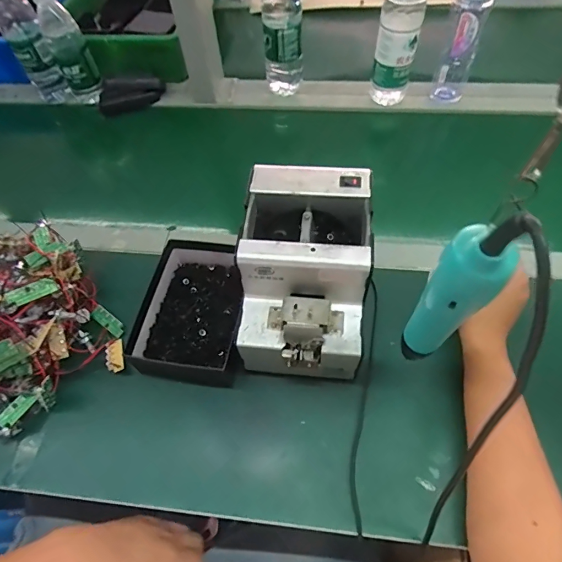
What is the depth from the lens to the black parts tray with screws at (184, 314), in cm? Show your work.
Edge pixels: (184, 240), (184, 382)
Physical size across the line of sight ≈ 16.9 cm
Size in the image = 382 - 240 = 142 px
Focal length ≈ 400 px
Distance from the camera = focal length * physical size / size in the image = 400 * 16.9 / 142 = 47.6 cm
